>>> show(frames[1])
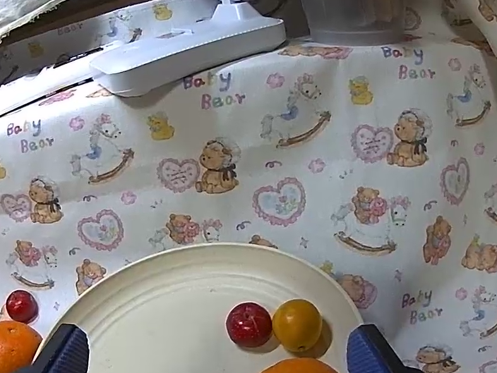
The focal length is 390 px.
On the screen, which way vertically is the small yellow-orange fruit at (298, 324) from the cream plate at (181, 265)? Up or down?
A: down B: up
A

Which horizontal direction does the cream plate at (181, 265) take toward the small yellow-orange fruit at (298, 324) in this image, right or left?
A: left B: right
B

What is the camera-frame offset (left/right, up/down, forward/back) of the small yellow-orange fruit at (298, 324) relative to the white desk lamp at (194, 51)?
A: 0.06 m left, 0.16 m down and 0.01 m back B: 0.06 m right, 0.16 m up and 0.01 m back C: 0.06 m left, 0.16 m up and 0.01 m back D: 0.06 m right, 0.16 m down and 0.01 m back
D

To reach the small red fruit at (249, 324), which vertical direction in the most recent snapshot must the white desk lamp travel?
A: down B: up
A

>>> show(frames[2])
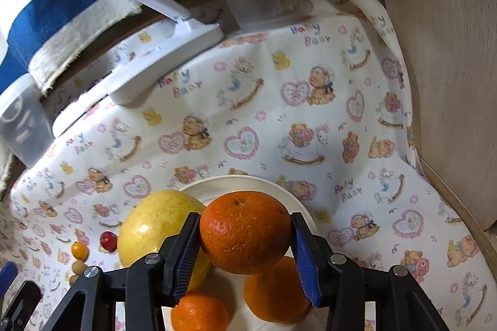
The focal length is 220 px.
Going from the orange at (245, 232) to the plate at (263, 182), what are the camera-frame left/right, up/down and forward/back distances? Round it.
0.02 m right, 0.01 m up and 0.12 m forward

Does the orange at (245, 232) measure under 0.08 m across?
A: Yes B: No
A

